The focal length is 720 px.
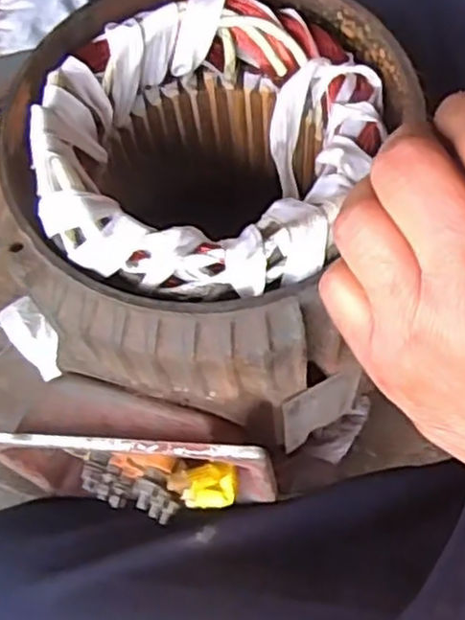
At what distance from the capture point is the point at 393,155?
20.9 centimetres

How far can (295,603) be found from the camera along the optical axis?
32.1 cm

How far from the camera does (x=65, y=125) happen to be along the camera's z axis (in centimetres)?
27.5

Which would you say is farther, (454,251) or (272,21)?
(272,21)

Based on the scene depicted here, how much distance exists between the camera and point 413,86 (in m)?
0.28

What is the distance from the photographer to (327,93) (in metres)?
0.30

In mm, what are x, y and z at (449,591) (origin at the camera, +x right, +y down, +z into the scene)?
(96, 125, 330)

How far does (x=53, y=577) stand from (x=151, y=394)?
9.6 cm

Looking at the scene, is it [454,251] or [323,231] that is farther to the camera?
[323,231]

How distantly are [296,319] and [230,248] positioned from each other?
0.112 ft

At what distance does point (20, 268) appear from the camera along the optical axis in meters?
0.27

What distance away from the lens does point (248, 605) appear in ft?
1.05

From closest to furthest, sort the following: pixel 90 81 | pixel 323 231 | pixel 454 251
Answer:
pixel 454 251 → pixel 323 231 → pixel 90 81

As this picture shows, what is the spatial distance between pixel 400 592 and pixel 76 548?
14.8 centimetres

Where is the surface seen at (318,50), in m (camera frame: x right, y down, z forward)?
(0.036, -0.108, 0.300)

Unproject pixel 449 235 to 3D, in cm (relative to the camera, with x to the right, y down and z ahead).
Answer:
(6.0, -2.1, 20.3)

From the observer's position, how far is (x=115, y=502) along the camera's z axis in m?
0.35

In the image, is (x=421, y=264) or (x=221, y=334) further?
(x=221, y=334)

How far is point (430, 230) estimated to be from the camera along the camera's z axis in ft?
0.68

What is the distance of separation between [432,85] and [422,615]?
27.7 cm

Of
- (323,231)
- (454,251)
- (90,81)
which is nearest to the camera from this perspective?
(454,251)

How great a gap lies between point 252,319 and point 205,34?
13.3 cm

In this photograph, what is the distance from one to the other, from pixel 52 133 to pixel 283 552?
214 millimetres
